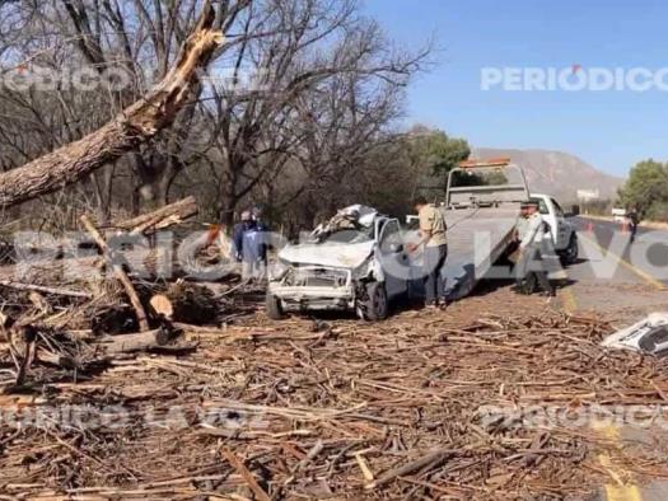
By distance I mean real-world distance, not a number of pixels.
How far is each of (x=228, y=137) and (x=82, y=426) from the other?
2088 centimetres

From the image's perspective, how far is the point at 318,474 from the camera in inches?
192

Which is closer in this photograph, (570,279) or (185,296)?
(185,296)

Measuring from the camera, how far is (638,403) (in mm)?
6329

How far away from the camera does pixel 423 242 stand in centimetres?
1200

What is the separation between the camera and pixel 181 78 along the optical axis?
26.6 feet

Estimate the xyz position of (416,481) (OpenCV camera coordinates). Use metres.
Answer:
(0.51, 1.42, 4.72)

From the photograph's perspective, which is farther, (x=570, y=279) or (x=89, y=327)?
(x=570, y=279)

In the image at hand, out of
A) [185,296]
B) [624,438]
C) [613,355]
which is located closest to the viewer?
[624,438]

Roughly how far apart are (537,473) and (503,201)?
13.7 meters

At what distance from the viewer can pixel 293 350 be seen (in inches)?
332

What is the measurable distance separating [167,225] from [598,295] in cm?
757

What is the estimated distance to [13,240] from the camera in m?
11.1

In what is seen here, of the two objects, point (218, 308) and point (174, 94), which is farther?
point (218, 308)

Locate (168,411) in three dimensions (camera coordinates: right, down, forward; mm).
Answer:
(-1314, 1281, 6207)

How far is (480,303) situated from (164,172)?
13949mm

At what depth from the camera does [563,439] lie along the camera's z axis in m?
5.44

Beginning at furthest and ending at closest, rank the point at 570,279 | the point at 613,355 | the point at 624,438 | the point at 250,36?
the point at 250,36 > the point at 570,279 > the point at 613,355 > the point at 624,438

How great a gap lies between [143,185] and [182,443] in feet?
62.7

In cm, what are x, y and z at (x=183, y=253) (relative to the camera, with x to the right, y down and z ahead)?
(-237, 5, 1235)

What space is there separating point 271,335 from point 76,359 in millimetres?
2488

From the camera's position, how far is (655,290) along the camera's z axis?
1428 centimetres

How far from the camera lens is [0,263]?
417 inches
